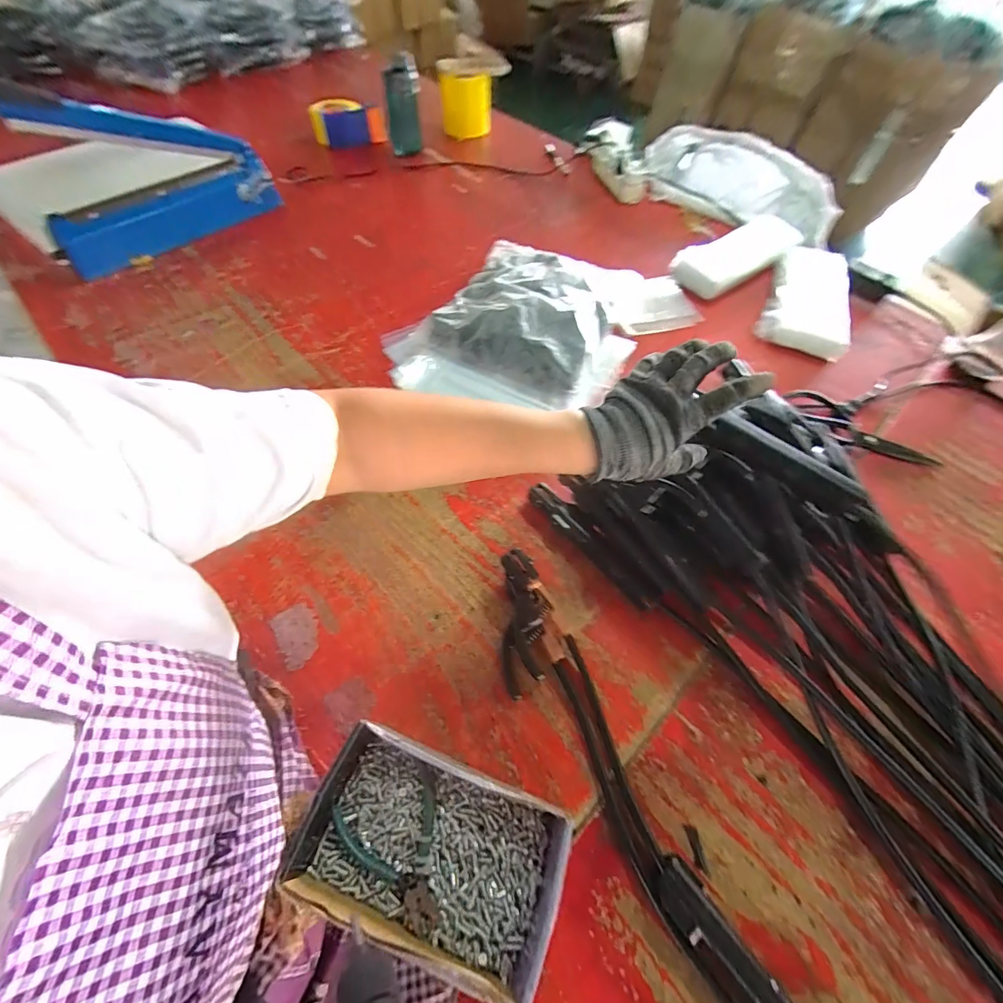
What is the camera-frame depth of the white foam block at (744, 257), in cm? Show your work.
Edges: (678, 285), (787, 222)
Actual size across the view ≈ 25.7 cm
Size in pixels = √((787 - 678)² + (285 - 222)²) = 126 px
Focal length ≈ 420 px
Depth = focal length × actual size / size in pixels = 420 × 25.7 / 126 = 85.7 cm
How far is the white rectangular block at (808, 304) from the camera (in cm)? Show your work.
Edges: (828, 251), (796, 350)
Actual size across the view ≈ 19.9 cm
Size in pixels = √((828 - 796)² + (350 - 251)²) = 104 px
Depth = focal length × actual size / size in pixels = 420 × 19.9 / 104 = 80.4 cm
